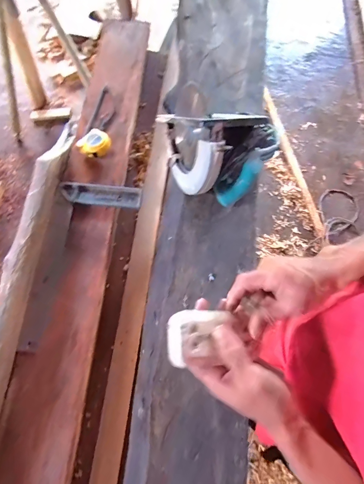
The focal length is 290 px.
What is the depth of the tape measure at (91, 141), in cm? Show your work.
Edge pixels: (75, 144), (111, 143)
Physical size across the line of sight ≈ 8.2 cm
Size in pixels = √((111 − 75)² + (144 − 143)²) = 36 px
Distance from the camera = focal length × physical size ÷ size in pixels = 290 × 8.2 ÷ 36 = 66.1 cm
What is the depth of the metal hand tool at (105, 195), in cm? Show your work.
Edge pixels: (61, 191), (141, 199)
Physical size across the line of sight ≈ 17.5 cm
Size in pixels = √((141 − 61)² + (199 − 191)²) = 80 px
Distance from the camera = focal length × physical size ÷ size in pixels = 290 × 17.5 ÷ 80 = 63.4 cm
